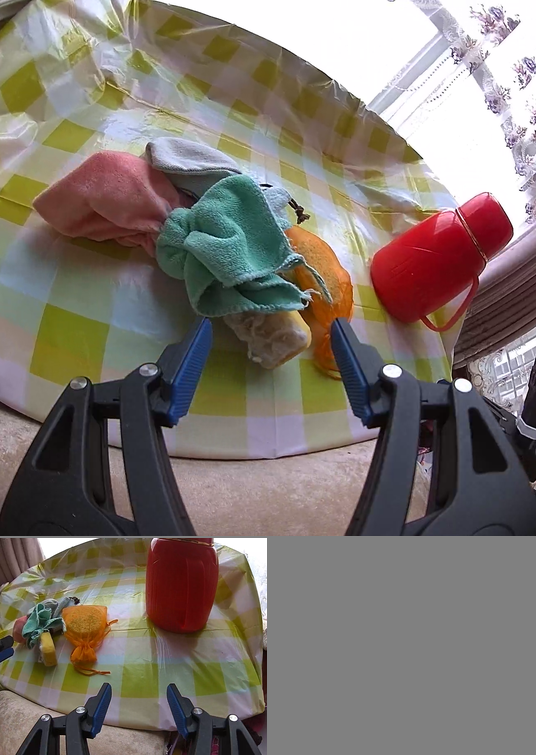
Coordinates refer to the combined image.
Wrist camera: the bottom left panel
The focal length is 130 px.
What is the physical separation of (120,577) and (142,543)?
0.636 feet

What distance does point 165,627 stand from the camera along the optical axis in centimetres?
22.8

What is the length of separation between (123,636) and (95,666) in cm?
7.7

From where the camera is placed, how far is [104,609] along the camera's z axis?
27.5 centimetres

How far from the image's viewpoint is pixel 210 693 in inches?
6.18

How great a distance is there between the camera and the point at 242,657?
0.572 feet

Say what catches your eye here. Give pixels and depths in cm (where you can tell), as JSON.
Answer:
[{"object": "red flask", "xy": [182, 580], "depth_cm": 14.7}, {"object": "orange mesh bag", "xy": [85, 628]}]

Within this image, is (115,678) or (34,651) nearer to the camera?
(115,678)

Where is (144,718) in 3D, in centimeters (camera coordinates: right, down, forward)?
(1.4, 9.8, 15.2)

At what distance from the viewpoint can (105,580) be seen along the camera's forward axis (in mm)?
418

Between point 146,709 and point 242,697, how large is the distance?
164 millimetres

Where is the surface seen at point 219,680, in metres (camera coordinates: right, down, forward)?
(0.139, 0.053, 0.165)

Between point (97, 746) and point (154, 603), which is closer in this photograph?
point (97, 746)

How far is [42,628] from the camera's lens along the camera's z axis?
0.21 meters

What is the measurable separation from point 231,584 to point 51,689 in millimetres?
448

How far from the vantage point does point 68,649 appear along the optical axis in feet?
0.79

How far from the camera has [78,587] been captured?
0.42 meters

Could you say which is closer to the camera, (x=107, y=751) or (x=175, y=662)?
(x=107, y=751)
